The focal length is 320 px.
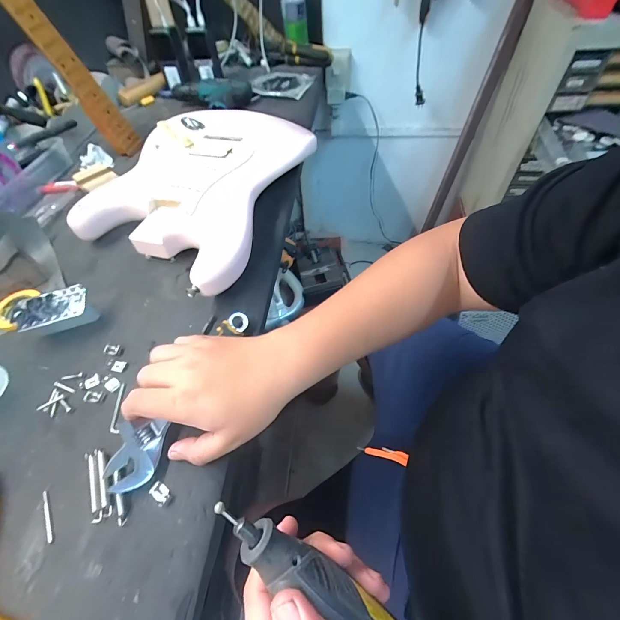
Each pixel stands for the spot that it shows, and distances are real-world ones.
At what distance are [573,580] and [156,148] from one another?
708 millimetres

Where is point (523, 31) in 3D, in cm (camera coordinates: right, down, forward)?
(53.0, -69.2, 78.9)

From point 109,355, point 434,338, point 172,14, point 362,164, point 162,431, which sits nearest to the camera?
point 162,431

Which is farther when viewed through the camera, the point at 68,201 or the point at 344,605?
the point at 68,201

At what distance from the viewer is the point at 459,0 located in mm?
785

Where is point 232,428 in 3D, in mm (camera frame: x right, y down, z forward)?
(-69, 105, 282)

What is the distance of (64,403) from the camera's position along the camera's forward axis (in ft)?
1.115

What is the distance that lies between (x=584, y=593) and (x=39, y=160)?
0.909 m

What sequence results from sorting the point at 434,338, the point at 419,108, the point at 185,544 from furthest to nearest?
the point at 419,108 → the point at 434,338 → the point at 185,544

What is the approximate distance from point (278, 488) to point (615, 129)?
123.9 cm

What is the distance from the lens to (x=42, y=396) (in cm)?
34.6

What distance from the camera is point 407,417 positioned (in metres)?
0.503

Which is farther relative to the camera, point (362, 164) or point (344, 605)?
point (362, 164)

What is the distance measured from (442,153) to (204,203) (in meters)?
1.085

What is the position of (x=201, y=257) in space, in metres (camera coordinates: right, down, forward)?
(-0.145, -0.070, 0.421)

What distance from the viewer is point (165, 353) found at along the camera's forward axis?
312 mm

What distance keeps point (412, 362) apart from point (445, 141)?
39.40 inches

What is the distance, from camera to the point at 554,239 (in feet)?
0.836

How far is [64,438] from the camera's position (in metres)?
0.319

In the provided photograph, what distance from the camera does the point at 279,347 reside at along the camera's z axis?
0.308 metres

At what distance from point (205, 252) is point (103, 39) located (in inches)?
34.38

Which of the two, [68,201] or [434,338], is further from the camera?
[68,201]

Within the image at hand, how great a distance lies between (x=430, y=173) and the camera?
50.31 inches
